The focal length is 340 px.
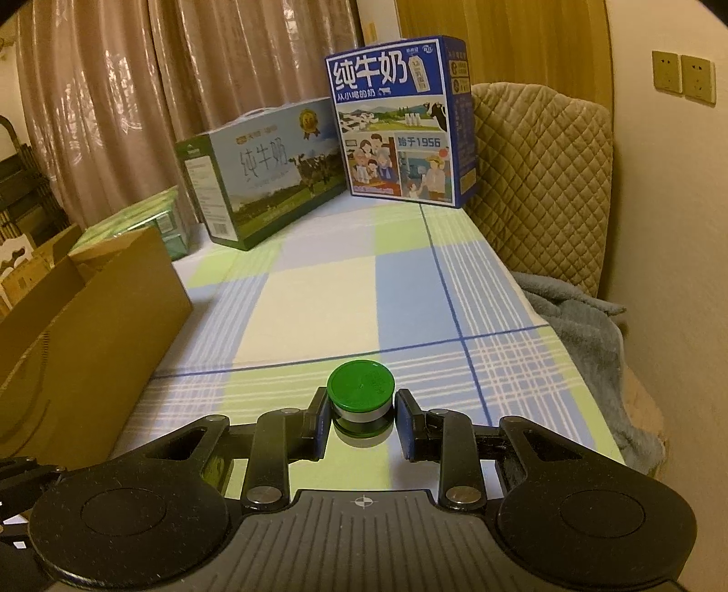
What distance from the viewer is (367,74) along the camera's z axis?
17.58 inches

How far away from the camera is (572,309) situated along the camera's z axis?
61.8 cm

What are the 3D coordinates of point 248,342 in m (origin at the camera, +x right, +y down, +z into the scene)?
(-0.123, 0.029, 0.345)

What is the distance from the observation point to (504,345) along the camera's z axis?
0.931ft

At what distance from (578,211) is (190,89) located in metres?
1.501

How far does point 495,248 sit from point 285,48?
117.1cm

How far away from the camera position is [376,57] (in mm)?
417

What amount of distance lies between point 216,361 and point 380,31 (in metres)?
0.849

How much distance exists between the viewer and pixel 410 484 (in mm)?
202

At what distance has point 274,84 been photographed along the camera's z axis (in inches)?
45.18

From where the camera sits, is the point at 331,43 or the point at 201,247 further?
the point at 331,43

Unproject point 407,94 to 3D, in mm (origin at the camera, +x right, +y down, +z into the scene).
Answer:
(65, -334, 436)

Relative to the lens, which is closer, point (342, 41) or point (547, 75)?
point (547, 75)

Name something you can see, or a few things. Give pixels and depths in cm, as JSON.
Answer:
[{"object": "green lid", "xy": [361, 387], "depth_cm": 13.3}, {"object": "grey blanket", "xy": [587, 333], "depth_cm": 54.6}, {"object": "quilted tan cushion", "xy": [542, 178], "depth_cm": 58.2}]

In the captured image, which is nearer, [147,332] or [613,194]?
[147,332]

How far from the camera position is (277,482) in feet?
0.203

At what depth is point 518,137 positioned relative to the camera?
535 mm

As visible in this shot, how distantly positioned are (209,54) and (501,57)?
1.233 metres
